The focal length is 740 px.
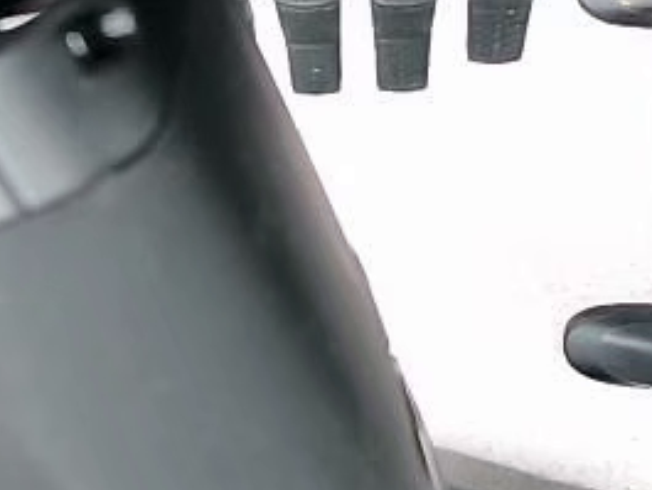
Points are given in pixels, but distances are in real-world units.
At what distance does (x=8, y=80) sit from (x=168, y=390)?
31 mm

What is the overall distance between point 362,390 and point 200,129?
0.038 metres

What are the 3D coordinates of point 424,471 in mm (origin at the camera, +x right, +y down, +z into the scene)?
(13, 29, 103)

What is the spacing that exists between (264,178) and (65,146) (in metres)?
0.019

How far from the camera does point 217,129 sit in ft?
0.206

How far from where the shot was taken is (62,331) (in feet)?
0.203

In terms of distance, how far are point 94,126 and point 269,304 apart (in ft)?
0.080

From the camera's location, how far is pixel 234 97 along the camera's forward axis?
65mm

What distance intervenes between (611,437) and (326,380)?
0.554 metres

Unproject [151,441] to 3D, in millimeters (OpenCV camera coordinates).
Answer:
(-16, 18, 70)

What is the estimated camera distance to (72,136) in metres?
0.054

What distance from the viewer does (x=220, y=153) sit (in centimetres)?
6.3

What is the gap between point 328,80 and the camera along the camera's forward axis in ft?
0.592

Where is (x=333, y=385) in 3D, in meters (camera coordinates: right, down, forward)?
(0.001, 0.014, 0.080)

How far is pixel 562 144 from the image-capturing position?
54.7cm

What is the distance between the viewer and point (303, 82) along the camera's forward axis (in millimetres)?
178

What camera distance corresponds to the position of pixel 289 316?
0.073 metres

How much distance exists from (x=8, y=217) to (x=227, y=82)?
0.070 ft
